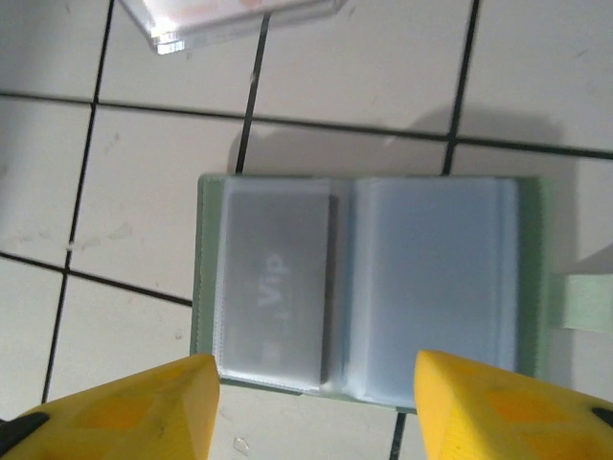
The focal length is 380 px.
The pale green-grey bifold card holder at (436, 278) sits 0.157 metres from the camera.
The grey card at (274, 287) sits 0.177 metres from the camera.
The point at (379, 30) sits 0.178 metres from the camera.
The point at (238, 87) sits 0.196 metres from the camera.
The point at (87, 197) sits 0.219 metres from the camera.
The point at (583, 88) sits 0.155 metres from the camera.
